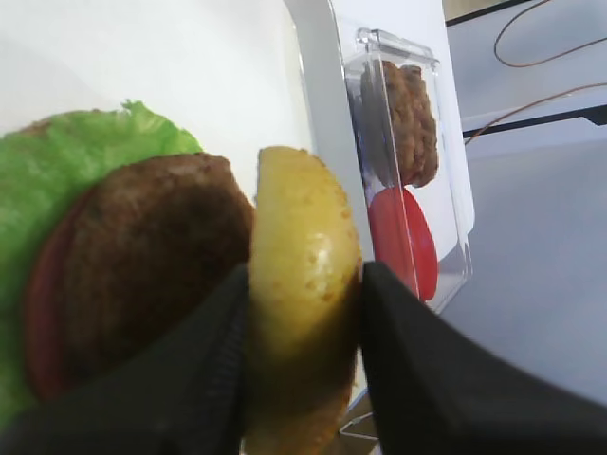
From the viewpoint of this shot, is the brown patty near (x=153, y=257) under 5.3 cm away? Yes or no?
No

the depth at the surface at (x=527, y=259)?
149.4 cm

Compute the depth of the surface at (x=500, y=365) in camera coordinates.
7.1 cm

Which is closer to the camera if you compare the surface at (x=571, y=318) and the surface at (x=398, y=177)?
The surface at (x=398, y=177)

